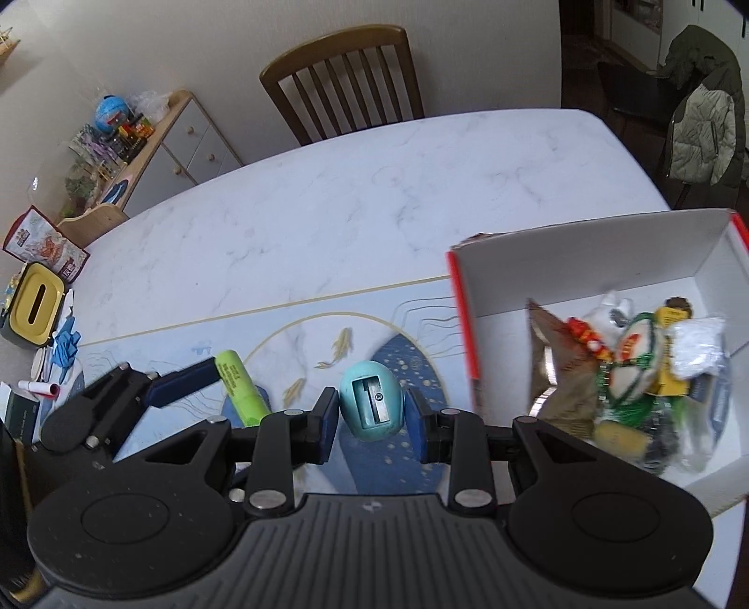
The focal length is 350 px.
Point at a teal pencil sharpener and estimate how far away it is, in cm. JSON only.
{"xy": [370, 392], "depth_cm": 14.5}
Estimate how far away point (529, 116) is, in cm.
42.7
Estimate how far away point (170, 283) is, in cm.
48.5
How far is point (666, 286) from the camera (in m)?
0.264
